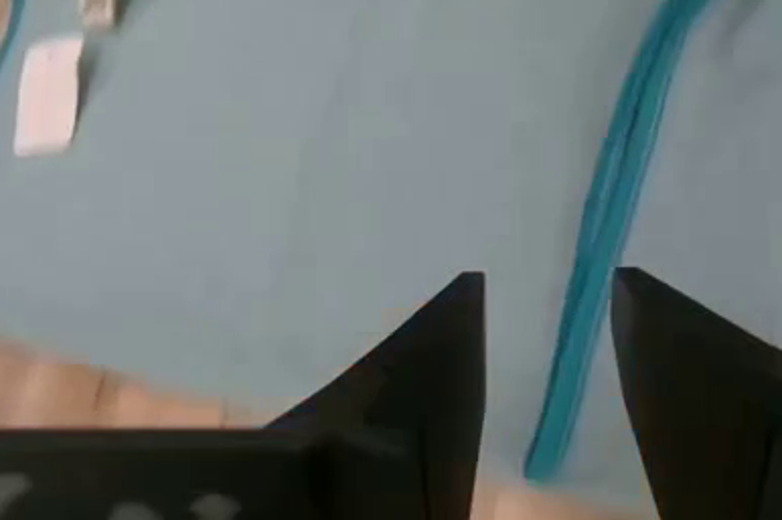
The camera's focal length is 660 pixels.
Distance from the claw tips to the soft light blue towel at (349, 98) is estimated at 0.137 m.
